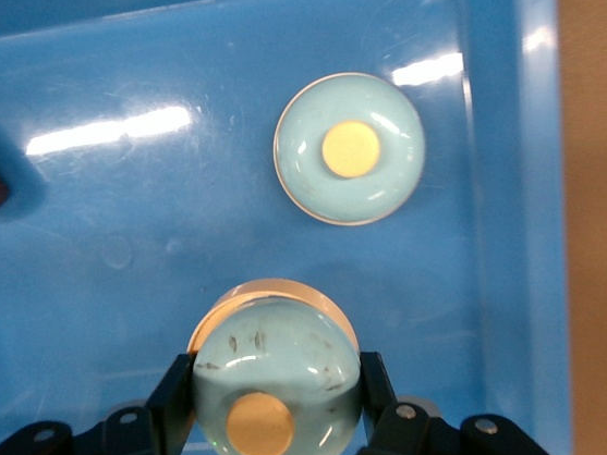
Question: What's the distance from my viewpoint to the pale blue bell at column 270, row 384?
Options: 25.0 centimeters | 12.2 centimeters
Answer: 12.2 centimeters

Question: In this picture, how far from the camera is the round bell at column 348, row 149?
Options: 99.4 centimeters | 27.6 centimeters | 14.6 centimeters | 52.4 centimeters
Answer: 14.6 centimeters

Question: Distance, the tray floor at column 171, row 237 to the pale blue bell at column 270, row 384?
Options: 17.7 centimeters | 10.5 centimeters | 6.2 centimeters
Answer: 10.5 centimeters

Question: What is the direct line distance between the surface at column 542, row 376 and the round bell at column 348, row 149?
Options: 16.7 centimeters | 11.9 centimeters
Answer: 11.9 centimeters

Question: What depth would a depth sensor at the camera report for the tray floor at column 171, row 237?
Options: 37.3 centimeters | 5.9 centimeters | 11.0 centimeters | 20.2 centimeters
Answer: 20.2 centimeters

